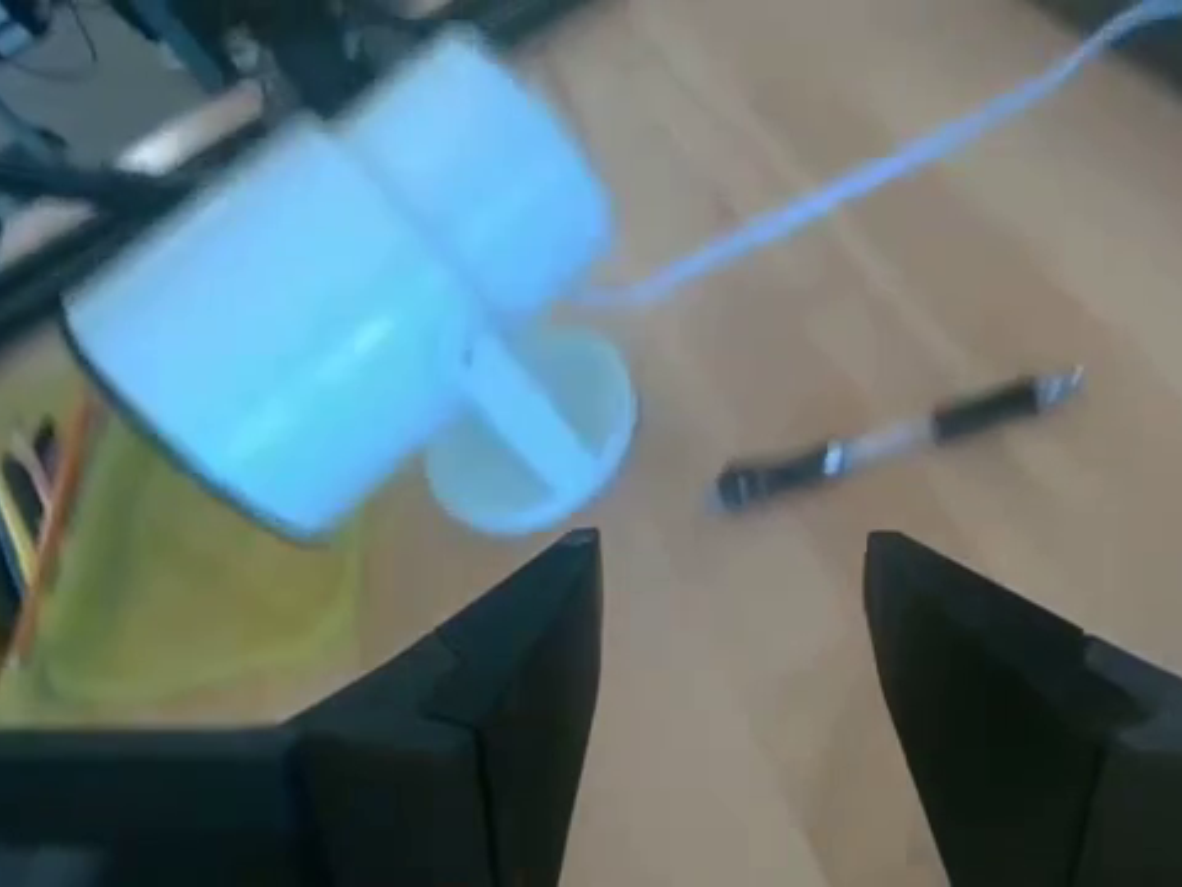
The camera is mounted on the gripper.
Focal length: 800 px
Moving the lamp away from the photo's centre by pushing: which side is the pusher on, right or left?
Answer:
right
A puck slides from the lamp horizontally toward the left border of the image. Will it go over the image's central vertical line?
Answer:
no
